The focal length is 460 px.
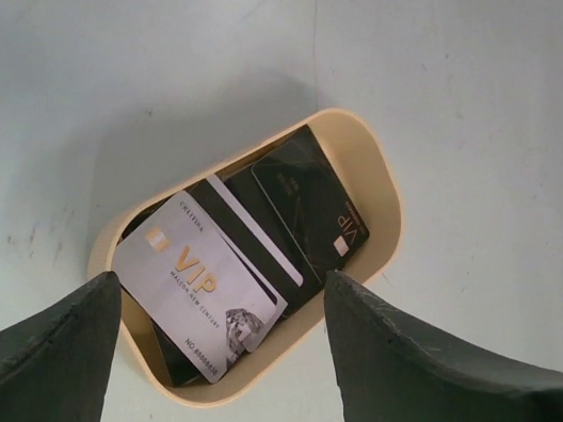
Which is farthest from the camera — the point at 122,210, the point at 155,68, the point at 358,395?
the point at 155,68

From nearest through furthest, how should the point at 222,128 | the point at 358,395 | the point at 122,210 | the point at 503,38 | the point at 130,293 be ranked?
1. the point at 358,395
2. the point at 130,293
3. the point at 122,210
4. the point at 222,128
5. the point at 503,38

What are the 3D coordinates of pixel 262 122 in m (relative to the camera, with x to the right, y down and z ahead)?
(-0.013, -0.056, 0.293)

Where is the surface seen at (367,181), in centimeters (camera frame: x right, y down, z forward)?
(5.4, -1.8, 30.4)

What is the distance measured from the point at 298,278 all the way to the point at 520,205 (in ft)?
0.997

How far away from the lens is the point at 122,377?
222 millimetres

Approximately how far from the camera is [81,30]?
8.95 inches

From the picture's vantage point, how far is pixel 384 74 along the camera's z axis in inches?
14.54

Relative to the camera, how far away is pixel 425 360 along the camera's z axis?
0.262 ft

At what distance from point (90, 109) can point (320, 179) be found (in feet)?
0.459

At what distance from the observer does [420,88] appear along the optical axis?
395 mm

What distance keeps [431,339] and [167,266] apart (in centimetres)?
15.0

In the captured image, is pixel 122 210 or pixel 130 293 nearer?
pixel 130 293

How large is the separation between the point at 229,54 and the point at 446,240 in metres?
0.234

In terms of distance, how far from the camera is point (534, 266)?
1.563ft

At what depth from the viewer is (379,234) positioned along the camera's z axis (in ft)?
1.009

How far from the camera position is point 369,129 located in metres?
0.287

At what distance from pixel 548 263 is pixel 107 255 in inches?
18.13

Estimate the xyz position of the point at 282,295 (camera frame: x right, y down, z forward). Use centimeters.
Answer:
(-0.1, 4.8, 25.8)

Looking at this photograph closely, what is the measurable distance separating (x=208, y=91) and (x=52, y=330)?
206 mm

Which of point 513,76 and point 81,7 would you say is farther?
point 513,76

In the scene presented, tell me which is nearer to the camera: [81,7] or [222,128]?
[81,7]

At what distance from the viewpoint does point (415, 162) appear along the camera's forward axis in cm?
38.1
